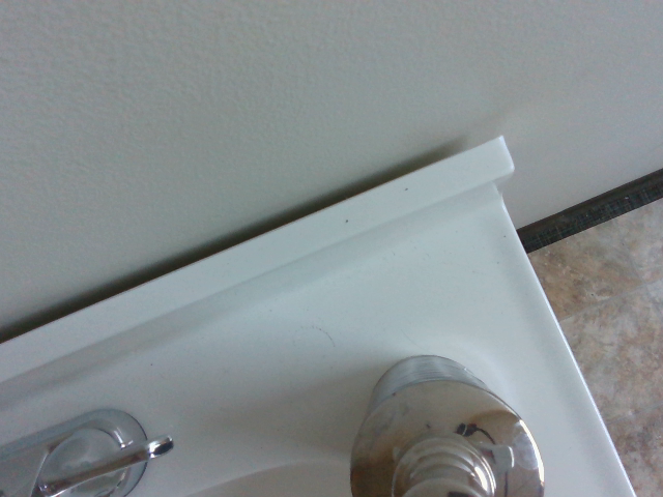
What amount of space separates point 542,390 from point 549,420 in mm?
15

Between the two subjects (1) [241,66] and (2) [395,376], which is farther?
(2) [395,376]

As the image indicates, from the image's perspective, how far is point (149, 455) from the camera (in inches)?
10.26

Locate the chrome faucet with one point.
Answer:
(87, 460)

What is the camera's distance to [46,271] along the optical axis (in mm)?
247

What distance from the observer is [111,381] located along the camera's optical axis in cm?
33.6

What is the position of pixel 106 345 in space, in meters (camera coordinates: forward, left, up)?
(0.295, 0.106, -0.048)

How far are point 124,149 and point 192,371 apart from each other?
18.3 cm

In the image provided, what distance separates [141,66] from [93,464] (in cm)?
19.6

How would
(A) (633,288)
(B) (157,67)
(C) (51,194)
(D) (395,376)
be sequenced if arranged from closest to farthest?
(B) (157,67) < (C) (51,194) < (D) (395,376) < (A) (633,288)

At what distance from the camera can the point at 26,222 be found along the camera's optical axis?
199 millimetres

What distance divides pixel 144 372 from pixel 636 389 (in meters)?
1.079

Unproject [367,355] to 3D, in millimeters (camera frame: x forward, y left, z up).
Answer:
(329, -18, -59)

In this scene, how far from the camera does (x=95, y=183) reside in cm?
19.1

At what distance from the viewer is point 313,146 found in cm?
22.8

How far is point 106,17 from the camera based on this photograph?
0.412 feet

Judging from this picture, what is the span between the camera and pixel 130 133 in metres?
0.170

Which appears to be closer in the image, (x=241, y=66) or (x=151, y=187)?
(x=241, y=66)
